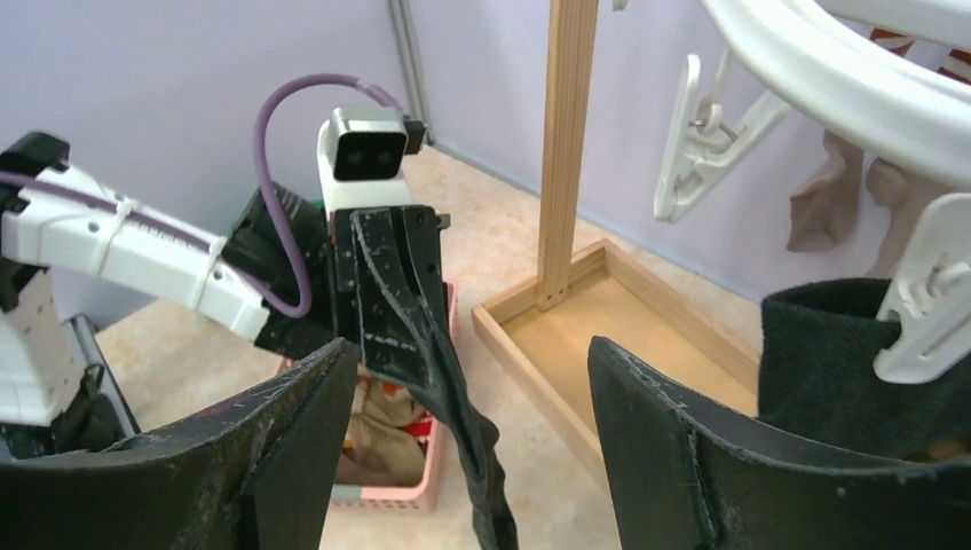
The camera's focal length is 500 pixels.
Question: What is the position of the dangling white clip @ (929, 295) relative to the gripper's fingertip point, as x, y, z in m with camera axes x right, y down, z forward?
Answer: (0.120, -0.016, -0.020)

